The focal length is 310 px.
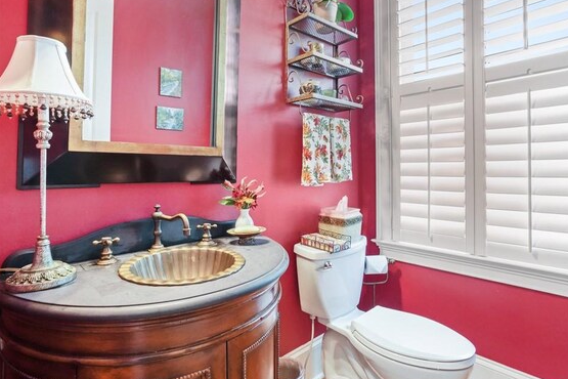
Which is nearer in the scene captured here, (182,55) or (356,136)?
(182,55)

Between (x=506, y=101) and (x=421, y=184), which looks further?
(x=421, y=184)

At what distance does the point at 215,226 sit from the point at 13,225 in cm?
65

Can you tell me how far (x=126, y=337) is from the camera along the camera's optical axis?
650mm

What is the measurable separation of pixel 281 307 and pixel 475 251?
3.50 feet

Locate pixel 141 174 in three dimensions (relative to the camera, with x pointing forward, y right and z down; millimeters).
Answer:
(1129, -526, -55)

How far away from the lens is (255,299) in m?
0.87

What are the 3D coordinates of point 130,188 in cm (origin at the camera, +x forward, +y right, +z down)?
(112, -57, 0)

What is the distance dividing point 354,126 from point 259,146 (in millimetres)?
839

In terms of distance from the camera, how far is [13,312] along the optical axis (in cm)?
67

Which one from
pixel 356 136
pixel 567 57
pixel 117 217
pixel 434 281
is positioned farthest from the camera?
pixel 356 136

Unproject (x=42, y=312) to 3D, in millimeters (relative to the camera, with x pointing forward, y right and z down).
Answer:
(624, -501, 256)

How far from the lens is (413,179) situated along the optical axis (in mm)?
1854

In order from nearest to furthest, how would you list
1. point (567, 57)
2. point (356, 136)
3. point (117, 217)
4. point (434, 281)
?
point (117, 217) < point (567, 57) < point (434, 281) < point (356, 136)

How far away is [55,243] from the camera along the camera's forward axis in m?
0.96

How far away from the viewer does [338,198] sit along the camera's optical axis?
78.5 inches

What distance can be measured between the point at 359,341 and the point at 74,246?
118cm

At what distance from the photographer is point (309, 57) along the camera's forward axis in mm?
1592

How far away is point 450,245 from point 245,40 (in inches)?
60.1

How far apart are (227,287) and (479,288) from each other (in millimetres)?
1486

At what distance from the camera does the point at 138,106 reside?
1143 millimetres

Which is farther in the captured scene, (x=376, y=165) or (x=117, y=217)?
(x=376, y=165)

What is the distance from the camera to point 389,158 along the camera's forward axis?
1969 mm
